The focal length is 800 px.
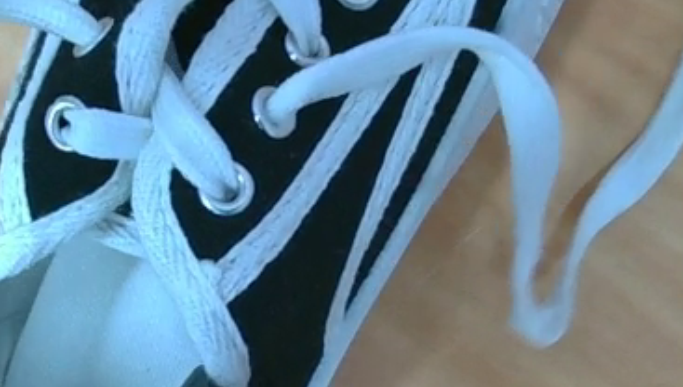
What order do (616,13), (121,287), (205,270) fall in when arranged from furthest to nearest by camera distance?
(616,13), (121,287), (205,270)

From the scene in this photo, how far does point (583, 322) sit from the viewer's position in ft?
0.67

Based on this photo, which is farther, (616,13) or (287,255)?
(616,13)

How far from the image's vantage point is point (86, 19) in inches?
5.29

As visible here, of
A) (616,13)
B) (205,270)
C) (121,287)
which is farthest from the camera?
(616,13)

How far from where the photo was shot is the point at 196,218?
12.9cm

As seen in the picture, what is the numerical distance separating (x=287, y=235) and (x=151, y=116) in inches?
1.17

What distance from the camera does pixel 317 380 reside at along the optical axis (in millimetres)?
152

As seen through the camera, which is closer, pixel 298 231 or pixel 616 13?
pixel 298 231

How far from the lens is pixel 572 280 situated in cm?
20.3

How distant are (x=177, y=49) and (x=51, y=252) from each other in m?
0.04

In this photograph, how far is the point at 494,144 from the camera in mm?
200

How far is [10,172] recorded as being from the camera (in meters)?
0.13

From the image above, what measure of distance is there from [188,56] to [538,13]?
2.79 inches

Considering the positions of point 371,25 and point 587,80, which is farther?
point 587,80

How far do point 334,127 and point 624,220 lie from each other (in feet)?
0.31

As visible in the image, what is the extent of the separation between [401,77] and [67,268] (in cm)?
7.1

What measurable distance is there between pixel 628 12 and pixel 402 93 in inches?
3.04

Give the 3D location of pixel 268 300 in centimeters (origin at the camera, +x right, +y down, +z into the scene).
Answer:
(-1.2, 1.8, 13.4)

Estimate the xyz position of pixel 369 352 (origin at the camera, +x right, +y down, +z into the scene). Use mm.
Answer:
(7, 43, 213)

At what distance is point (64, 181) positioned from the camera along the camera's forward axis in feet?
0.43

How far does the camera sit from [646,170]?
19.6 centimetres

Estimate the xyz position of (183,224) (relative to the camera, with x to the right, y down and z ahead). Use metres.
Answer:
(-0.026, 0.005, 0.128)
